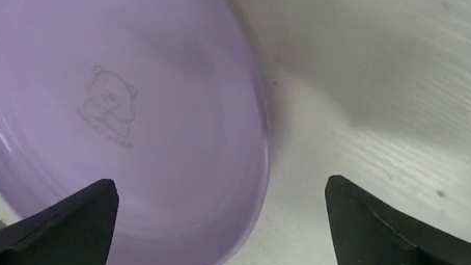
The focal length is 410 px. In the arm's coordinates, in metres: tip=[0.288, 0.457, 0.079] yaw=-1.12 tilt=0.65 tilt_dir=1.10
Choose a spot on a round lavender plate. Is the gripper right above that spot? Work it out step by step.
Round lavender plate: at (93, 56)
Spot straight below the gripper: (260, 145)
Offset right in the picture ≈ -0.088 m
Offset up in the picture ≈ 0.034 m
Picture right, in the arm's axes = (cos(yaw), sin(yaw)) = (cos(-1.12), sin(-1.12)) = (0.436, -0.900)
Picture up, in the arm's axes = (-sin(yaw), cos(yaw)) = (0.900, 0.436)
Move = offset right · picture right + offset up · picture up = -0.088 · (0.436, -0.900) + 0.034 · (0.900, 0.436) = (-0.008, 0.094) m
Target = tip + move = (0.288, 0.457) + (-0.008, 0.094) = (0.280, 0.551) m
Distance to move = √((-0.008)² + 0.094²) = 0.094 m
Lined up (within 0.02 m)? 0.094 ≥ 0.02, so no
